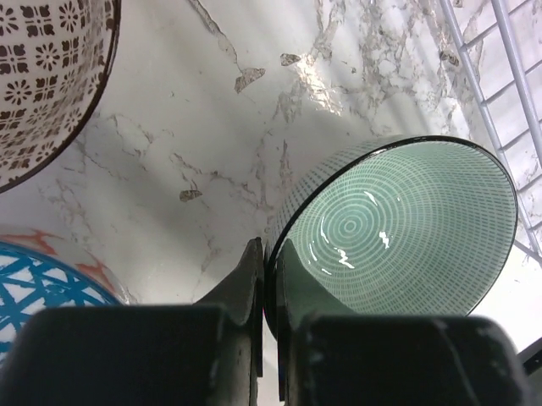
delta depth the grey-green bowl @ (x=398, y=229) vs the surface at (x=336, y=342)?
About 13.4cm.

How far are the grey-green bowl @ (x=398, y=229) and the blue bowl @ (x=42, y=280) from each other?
About 17.0cm.

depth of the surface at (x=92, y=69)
About 8.7cm.

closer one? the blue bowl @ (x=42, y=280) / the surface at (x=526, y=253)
The blue bowl @ (x=42, y=280).

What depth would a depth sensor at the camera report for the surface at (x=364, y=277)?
About 16.7cm.

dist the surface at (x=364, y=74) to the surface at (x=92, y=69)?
About 12.4cm.

